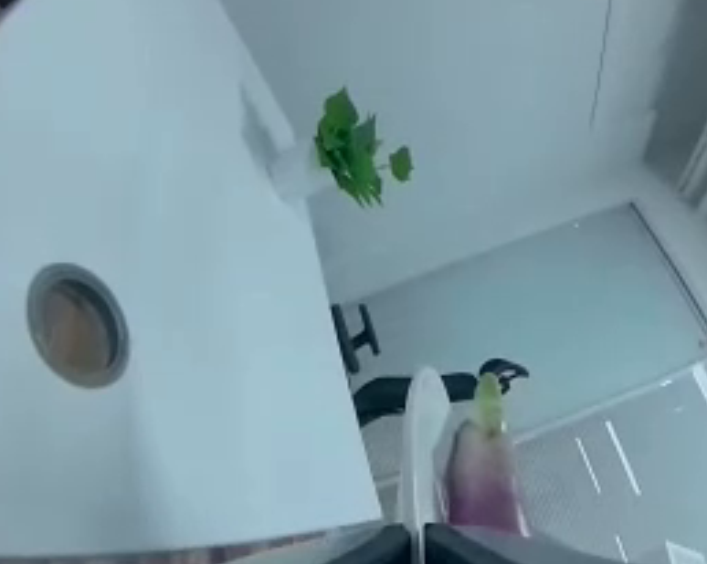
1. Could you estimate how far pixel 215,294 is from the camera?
364 mm
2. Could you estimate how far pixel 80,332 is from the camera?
202 mm
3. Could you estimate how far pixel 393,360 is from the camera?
2338 mm
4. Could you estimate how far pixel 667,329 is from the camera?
1877 mm
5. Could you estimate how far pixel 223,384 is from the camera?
318 mm
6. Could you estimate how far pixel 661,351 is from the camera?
1839 mm
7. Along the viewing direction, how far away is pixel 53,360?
178 mm
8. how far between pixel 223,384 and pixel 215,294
86 mm
